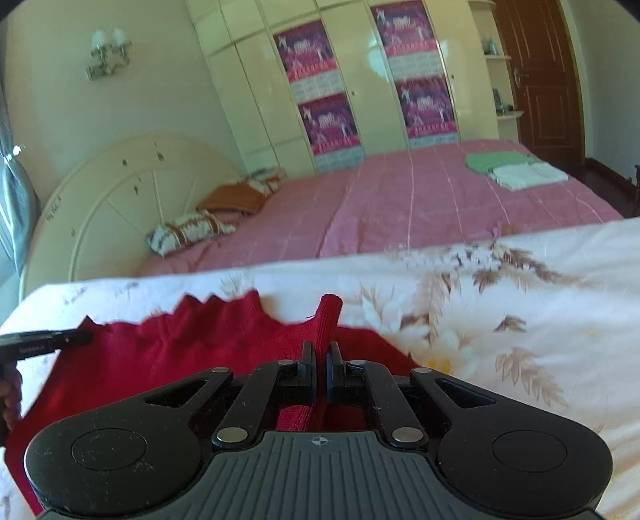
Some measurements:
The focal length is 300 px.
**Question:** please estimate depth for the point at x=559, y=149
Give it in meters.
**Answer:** Approximately 1.911 m.

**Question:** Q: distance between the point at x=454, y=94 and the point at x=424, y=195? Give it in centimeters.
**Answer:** ~133.5 cm

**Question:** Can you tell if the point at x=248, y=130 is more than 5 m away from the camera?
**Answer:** no

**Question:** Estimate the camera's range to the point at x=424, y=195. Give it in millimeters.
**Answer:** I'd say 929 mm.

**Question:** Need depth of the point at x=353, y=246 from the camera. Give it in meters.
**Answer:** Estimated at 0.776 m.

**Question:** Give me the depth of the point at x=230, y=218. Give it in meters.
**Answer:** Somewhere near 1.426 m.

